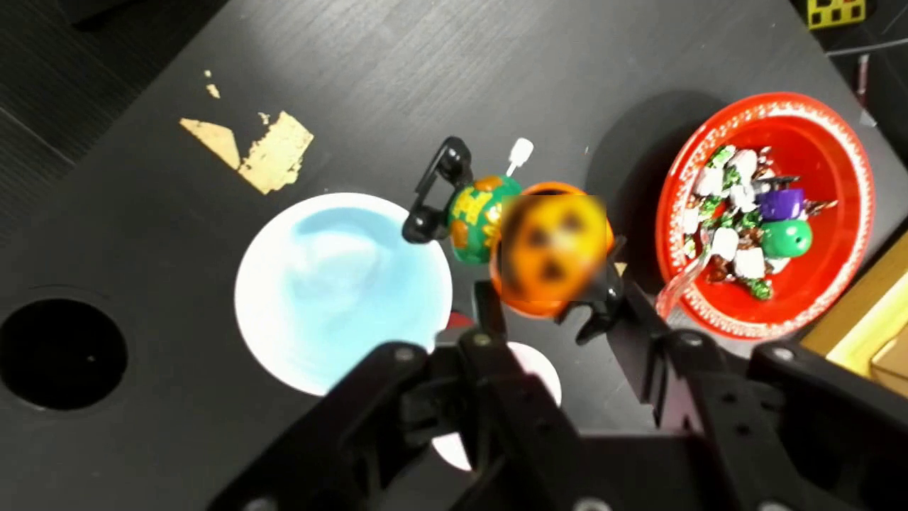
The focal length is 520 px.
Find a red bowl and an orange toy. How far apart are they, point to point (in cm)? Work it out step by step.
Red bowl: at (780, 119), depth ≈ 35.8 cm
Orange toy: at (556, 240), depth ≈ 14.4 cm
Gap across the image ≈ 21.4 cm
Depth gap = 35.8 - 14.4 = 21.4 cm
Distance = √(gap across the image² + depth gap²) = √(21.4² + 21.4²) = 30.3 cm
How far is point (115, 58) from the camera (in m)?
0.940
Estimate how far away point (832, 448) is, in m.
0.108
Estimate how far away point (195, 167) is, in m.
0.320
